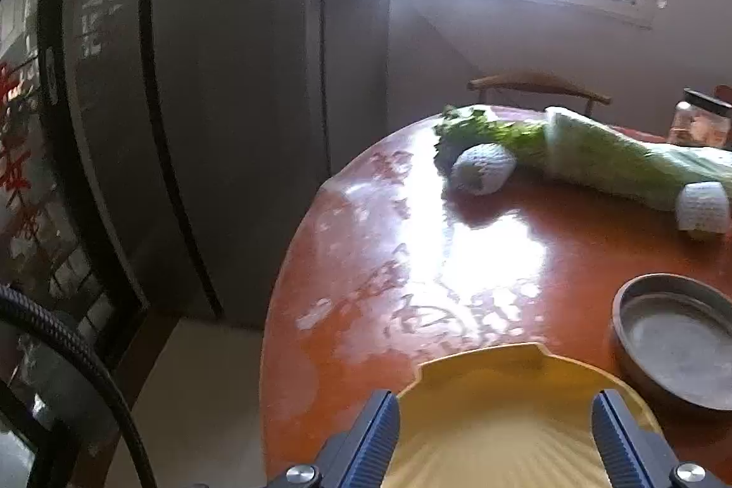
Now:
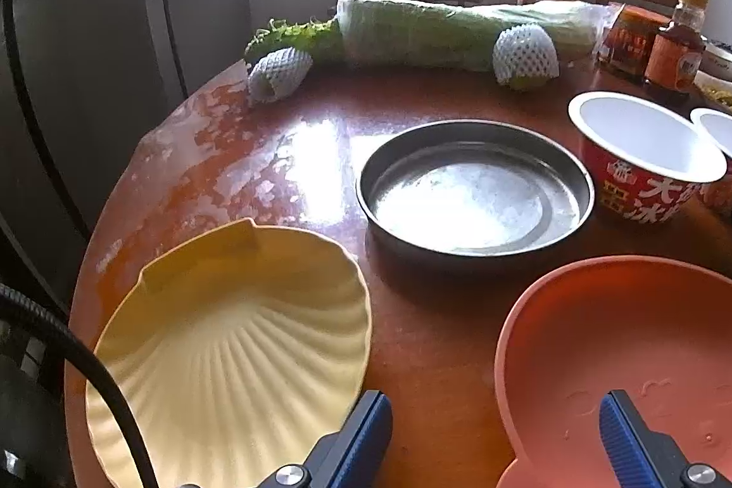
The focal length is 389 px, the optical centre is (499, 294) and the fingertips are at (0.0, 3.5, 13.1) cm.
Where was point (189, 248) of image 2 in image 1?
[470, 356]
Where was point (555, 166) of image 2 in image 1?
out of view
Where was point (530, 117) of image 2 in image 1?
[699, 264]
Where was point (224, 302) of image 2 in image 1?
[502, 413]
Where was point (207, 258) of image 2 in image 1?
[486, 368]
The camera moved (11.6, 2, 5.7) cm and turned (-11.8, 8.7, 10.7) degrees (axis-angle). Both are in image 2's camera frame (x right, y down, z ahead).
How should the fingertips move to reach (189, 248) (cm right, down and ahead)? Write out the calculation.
Match in image 1: (470, 356)
Lens distortion: too large to triangulate
Estimated depth ≈ 15.2 cm
Right of the camera ≈ -16.0 cm
Down from the camera ≈ -2.4 cm
From the fingertips = (right, down, depth) - fingertips = (-16.0, -2.4, 15.2) - (0.0, 3.5, 13.1) = (-16.0, -5.9, 2.1) cm
Is that point where the fingertips would close? no
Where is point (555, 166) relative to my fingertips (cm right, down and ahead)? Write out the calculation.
Match in image 1: out of view, so can't triangulate
Estimated depth ≈ 25.1 cm
Right of the camera ≈ 3.8 cm
Down from the camera ≈ -8.7 cm
From the fingertips = (right, down, depth) - fingertips = (3.8, -8.7, 25.1) - (0.0, 3.5, 13.1) = (3.8, -12.2, 12.0) cm
Is that point where the fingertips would close? no
